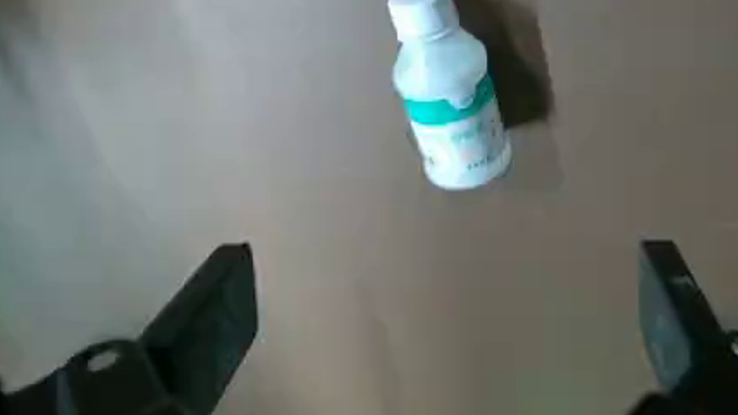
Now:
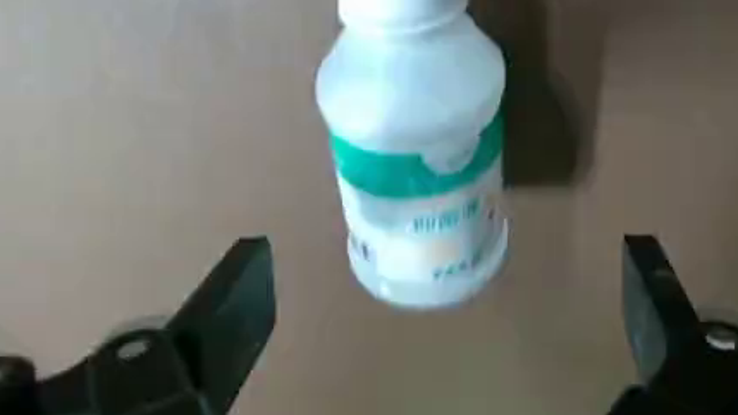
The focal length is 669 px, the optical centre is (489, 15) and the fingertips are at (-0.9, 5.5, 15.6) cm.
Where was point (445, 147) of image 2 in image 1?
[458, 94]
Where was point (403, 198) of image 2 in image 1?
[442, 125]
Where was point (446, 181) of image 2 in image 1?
[463, 113]
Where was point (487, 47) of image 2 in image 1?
[473, 42]
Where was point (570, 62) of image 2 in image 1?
[525, 46]
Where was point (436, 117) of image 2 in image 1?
[450, 79]
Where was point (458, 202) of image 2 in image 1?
[472, 124]
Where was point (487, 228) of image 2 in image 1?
[493, 140]
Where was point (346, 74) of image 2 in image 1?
[406, 66]
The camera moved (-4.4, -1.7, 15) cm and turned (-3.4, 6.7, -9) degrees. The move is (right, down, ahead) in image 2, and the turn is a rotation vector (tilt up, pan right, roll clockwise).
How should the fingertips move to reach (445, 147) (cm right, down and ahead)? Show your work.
Match in image 1: (458, 94)
Lens distortion: small
Corrected for the turn = (458, 94) rotated by (3.4, -6.7, 9) degrees = (370, 43)
Parallax in y = 43 - 147 = -104 px
Pixels from centre = 43 - 15 = 28 px
Depth = (focal length * move down - pixels from centre * move ahead) / parallax = (669 * (-1.7) - 28 * 15) / (-104) = (-1137.3 - 420) / (-104) = -1557.3 / (-104) = 15.0 cm
Right of the camera = (x - centre x) * depth / focal length = (445 - 489) * 15.0 / 669 = -1.0 cm
Down from the camera = (y - centre y) * depth / focal length = (147 - 15) * 15.0 / 669 = 3.0 cm
From the fingertips = (right, down, depth) - fingertips = (-1.0, 3.0, 15.0) - (-0.9, 5.5, 15.6) = (-0.1, -2.5, -0.6) cm
Would the fingertips close on that exact spot? no
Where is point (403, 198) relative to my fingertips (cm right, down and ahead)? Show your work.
Match in image 1: (442, 125)
Lens distortion: small
Corrected for the turn = (442, 125) rotated by (3.4, -6.7, 9) degrees = (350, 71)
Parallax in y = 71 - 198 = -127 px
Pixels from centre = 71 - 15 = 56 px
Depth = (focal length * move down - pixels from centre * move ahead) / parallax = (669 * (-1.7) - 56 * 15) / (-127) = (-1137.3 - 840) / (-127) = -1977.3 / (-127) = 15.6 cm
Right of the camera = (x - centre x) * depth / focal length = (403 - 489) * 15.6 / 669 = -2.0 cm
Down from the camera = (y - centre y) * depth / focal length = (198 - 15) * 15.6 / 669 = 4.3 cm
From the fingertips = (right, down, depth) - fingertips = (-2.0, 4.3, 15.6) - (-0.9, 5.5, 15.6) = (-1.1, -1.2, 0.0) cm
Would the fingertips close on that exact spot? maybe
